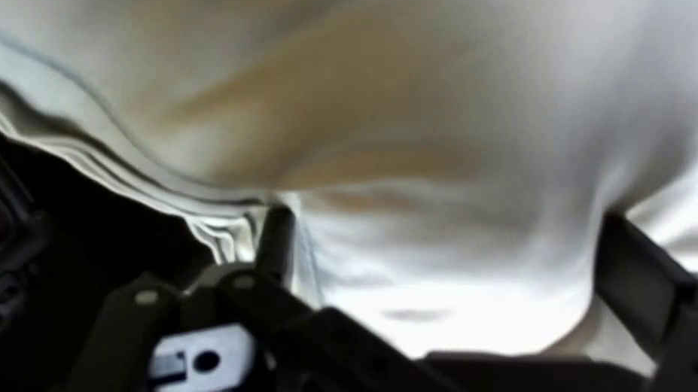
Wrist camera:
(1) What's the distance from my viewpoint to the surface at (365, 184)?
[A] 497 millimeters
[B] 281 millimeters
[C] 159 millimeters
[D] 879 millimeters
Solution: C
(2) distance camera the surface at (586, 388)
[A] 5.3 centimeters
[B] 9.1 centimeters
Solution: B
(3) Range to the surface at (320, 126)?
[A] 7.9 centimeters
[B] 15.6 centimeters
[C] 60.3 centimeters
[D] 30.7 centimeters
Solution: B
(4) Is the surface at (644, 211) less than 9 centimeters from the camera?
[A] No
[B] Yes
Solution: A
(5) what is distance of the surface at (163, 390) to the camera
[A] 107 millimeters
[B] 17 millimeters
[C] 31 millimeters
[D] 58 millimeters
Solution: A
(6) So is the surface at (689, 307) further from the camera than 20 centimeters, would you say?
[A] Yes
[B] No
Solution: B
